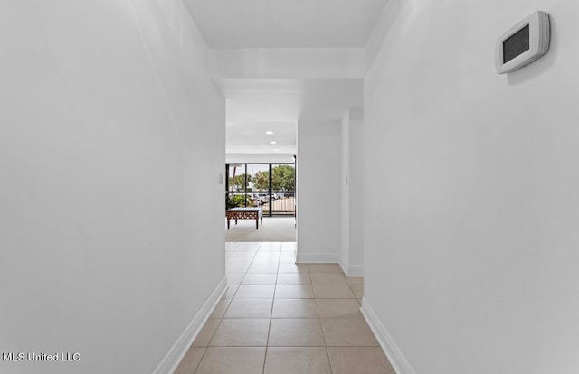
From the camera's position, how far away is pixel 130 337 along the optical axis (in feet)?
5.04

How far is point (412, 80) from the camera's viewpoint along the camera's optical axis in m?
1.78

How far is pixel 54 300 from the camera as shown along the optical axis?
107cm

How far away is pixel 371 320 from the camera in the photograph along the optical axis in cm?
264

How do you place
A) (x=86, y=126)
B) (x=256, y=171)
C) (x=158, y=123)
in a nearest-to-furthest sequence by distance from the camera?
(x=86, y=126) < (x=158, y=123) < (x=256, y=171)

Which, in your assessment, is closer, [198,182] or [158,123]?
[158,123]

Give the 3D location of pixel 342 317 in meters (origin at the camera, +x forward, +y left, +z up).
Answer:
(2.83, -0.46, -1.13)

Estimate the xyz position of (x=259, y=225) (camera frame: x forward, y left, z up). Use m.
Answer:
(9.57, 0.89, -1.12)

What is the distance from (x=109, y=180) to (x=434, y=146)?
1447 mm

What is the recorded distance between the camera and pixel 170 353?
199 cm

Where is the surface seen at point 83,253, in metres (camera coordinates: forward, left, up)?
(1.21, 0.76, -0.25)

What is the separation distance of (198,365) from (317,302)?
4.61 ft

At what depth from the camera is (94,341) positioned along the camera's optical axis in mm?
1266

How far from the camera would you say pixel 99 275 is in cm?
131

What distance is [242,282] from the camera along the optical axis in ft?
12.6

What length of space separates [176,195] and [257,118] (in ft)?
8.79

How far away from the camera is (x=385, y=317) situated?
7.54 ft

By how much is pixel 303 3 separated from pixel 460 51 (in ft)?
4.55

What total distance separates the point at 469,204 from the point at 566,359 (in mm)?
547

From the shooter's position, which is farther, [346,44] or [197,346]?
[346,44]

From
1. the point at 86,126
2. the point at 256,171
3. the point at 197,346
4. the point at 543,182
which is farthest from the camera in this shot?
the point at 256,171

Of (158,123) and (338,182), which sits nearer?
(158,123)

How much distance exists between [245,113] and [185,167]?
7.02ft
